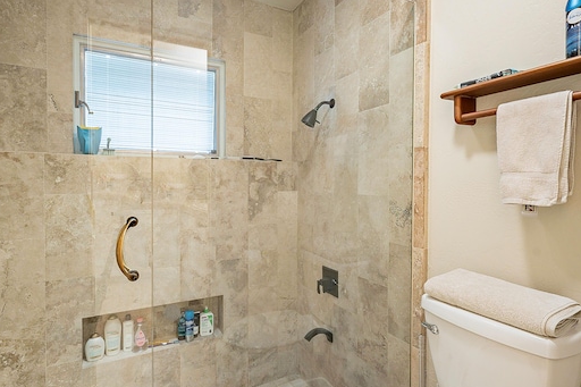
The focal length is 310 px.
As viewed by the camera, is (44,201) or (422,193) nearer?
(422,193)

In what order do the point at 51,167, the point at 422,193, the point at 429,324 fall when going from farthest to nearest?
the point at 51,167
the point at 422,193
the point at 429,324

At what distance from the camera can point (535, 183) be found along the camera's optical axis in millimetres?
868

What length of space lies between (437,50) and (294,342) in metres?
1.39

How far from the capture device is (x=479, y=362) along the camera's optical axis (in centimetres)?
93

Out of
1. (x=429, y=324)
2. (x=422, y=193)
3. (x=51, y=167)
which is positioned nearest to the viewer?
(x=429, y=324)

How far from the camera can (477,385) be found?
36.9 inches

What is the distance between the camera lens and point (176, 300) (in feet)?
4.42

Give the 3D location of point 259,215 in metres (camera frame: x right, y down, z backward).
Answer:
(-0.14, 0.10, -1.40)

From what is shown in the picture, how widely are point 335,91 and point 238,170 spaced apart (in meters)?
0.57

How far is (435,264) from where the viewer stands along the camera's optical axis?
4.21ft

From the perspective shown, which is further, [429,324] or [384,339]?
[384,339]

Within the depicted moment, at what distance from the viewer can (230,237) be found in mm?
1370

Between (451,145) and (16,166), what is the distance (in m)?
1.98

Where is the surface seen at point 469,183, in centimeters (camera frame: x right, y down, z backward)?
(66, -4, -114)

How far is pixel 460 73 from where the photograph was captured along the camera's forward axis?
3.81 feet

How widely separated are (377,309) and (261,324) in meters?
0.52

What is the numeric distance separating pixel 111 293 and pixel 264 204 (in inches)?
40.0

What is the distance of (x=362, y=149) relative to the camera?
4.58 feet

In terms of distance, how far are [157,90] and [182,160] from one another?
11.8 inches

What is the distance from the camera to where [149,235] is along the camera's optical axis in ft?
5.58

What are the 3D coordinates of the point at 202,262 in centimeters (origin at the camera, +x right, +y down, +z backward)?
(-39, 30, -136)
